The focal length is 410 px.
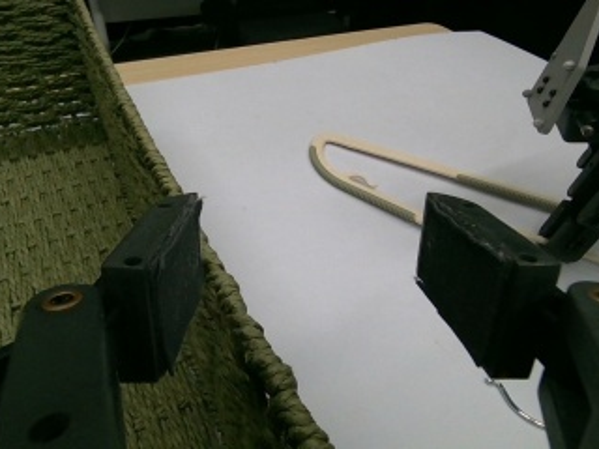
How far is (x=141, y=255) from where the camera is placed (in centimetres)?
7.6

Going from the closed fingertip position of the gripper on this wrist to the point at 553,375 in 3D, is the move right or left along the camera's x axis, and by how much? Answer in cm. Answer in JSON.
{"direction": "right", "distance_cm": 3.9}

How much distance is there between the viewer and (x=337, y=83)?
49.1 centimetres

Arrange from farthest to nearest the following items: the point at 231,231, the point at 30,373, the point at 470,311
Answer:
the point at 231,231
the point at 470,311
the point at 30,373

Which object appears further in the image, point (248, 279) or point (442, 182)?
point (442, 182)

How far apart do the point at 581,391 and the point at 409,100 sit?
0.457 meters

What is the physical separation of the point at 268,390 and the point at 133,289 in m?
0.049

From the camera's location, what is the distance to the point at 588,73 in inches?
9.68

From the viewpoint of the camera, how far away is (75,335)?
6.2cm

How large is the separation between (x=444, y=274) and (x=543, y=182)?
14.25 inches

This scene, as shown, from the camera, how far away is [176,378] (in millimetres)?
213

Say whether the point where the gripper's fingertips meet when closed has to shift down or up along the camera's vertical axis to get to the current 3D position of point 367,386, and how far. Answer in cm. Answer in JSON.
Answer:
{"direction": "down", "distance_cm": 8.4}

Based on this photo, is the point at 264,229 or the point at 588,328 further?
the point at 264,229

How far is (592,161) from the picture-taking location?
299 mm

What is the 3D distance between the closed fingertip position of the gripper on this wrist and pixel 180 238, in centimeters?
4.1

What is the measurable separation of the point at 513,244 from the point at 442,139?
0.374 m

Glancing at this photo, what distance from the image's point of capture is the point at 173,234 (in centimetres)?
8.5

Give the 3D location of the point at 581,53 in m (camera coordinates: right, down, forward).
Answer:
(0.157, -0.095, 0.230)

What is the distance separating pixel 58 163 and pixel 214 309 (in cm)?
26.6

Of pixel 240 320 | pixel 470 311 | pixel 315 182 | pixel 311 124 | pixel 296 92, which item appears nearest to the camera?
pixel 470 311

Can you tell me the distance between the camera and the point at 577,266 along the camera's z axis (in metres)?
0.317

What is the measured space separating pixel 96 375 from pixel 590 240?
0.322m

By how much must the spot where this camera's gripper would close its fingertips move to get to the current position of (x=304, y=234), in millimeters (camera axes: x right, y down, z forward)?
(-3, 0, 193)

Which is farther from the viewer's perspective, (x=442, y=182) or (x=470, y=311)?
(x=442, y=182)

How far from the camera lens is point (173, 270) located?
8.3 cm

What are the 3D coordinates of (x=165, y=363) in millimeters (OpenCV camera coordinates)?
(-27, 28, 80)

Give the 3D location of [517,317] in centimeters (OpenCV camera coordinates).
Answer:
(4.1, 1.7, 7.7)
